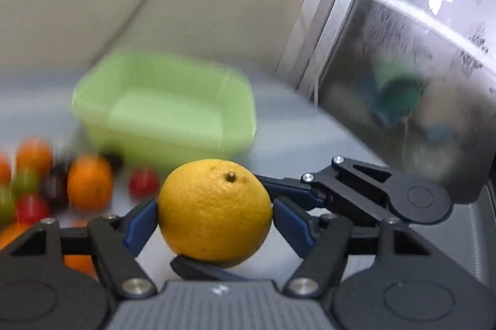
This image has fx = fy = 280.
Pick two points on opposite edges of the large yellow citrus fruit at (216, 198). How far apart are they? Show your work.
Actual size ≈ 5.1 cm
Endpoints: (201, 261), (227, 160)
Size in the image = √((227 - 201)² + (261 - 160)²) = 104 px
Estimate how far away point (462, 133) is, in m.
0.376
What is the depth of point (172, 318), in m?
0.051
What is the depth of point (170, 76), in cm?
36.0
